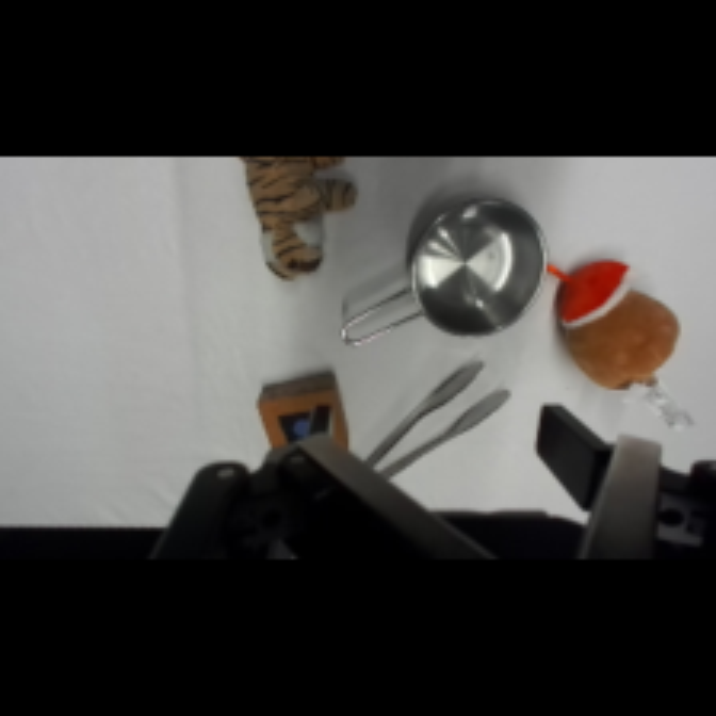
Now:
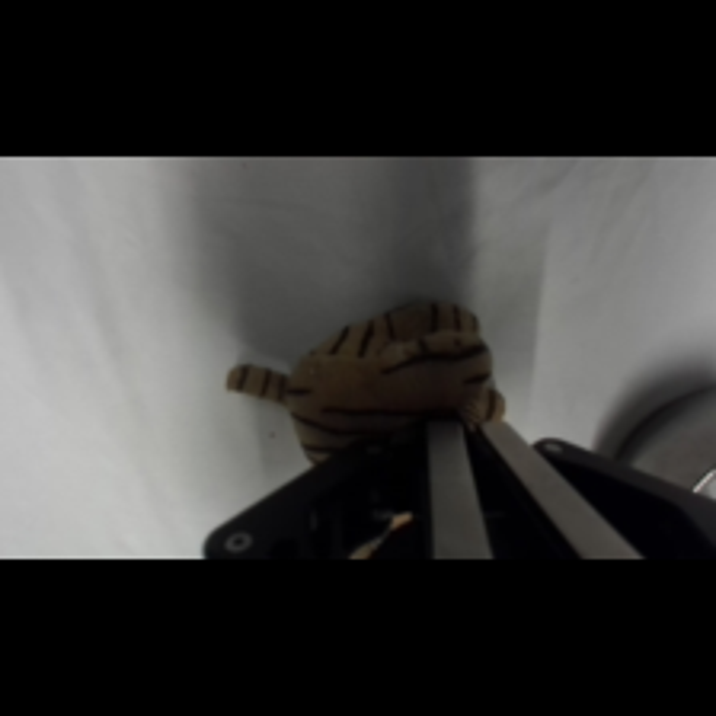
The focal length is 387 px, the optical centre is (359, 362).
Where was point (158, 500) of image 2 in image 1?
[188, 223]
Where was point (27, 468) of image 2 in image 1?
[130, 192]
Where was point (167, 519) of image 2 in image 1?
[191, 235]
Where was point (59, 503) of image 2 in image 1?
[142, 215]
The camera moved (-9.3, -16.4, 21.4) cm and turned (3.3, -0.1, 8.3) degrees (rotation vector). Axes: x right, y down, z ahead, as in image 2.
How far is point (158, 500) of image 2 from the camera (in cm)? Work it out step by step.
Same point in image 1: (188, 223)
Lens distortion: small
Corrected for the turn = (188, 223) rotated by (-3.3, 0.1, -8.3) degrees = (175, 273)
Disparity in y = 273 - 500 = -227 px
Pixels from centre = 273 - 362 = -89 px
Depth = (focal length * move down - pixels from centre * move ahead) / disparity = (387 * (-16.4) - (-89) * 21.4) / (-227) = (-6346.8 - (-1904.6)) / (-227) = -4442.2 / (-227) = 19.6 cm
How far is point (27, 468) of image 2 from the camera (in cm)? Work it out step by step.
Same point in image 1: (130, 192)
Lens distortion: small
Corrected for the turn = (130, 192) rotated by (-3.3, 0.1, -8.3) degrees = (116, 252)
Disparity in y = 252 - 468 = -216 px
Pixels from centre = 252 - 362 = -110 px
Depth = (focal length * move down - pixels from centre * move ahead) / disparity = (387 * (-16.4) - (-110) * 21.4) / (-216) = (-6346.8 - (-2354)) / (-216) = -3992.8 / (-216) = 18.5 cm
